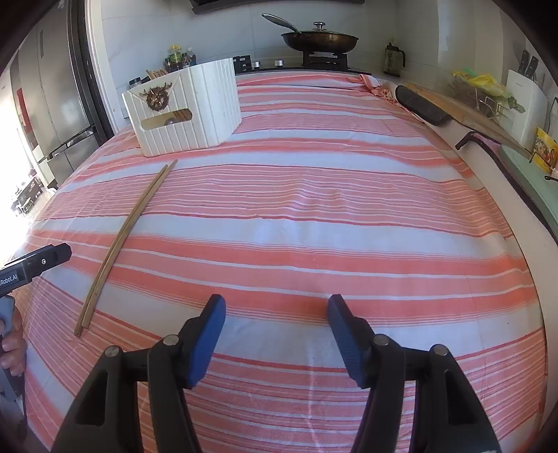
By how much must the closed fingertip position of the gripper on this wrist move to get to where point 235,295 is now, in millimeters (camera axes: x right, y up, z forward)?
(-26, 2, 2)

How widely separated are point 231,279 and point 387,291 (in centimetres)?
10.4

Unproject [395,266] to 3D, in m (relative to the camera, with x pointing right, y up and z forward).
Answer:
(0.085, -0.018, 0.134)

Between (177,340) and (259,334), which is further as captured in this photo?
(259,334)

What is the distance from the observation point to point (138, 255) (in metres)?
0.157

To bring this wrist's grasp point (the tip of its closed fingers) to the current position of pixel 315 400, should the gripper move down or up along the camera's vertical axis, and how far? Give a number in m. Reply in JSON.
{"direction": "down", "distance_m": 0.046}

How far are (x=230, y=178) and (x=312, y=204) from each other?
94 millimetres

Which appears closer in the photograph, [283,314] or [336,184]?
[283,314]

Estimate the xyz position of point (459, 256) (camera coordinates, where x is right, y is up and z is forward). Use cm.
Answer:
(15.5, -1.3, 13.0)

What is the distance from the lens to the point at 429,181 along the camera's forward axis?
193mm

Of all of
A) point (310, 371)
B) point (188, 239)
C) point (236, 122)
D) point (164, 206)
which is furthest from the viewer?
point (236, 122)

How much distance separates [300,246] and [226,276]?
0.056m

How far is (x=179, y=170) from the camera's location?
0.787 ft

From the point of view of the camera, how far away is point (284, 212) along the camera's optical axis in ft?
0.577

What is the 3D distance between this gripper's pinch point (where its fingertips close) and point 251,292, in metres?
0.017

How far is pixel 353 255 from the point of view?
144 millimetres

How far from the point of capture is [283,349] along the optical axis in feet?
0.352

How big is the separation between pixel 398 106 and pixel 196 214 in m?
0.553

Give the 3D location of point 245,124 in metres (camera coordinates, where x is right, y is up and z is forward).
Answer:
(-0.050, 0.195, 0.321)

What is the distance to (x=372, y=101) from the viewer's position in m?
0.411

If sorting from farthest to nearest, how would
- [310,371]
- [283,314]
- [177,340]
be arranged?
[283,314] → [310,371] → [177,340]

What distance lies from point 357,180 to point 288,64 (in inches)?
31.41

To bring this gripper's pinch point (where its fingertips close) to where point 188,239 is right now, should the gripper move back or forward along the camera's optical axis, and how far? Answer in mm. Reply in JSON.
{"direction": "forward", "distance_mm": 36}

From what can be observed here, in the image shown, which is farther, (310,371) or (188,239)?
(188,239)

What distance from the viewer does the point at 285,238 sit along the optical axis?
159 millimetres

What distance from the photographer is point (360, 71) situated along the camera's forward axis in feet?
1.755

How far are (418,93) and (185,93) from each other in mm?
474
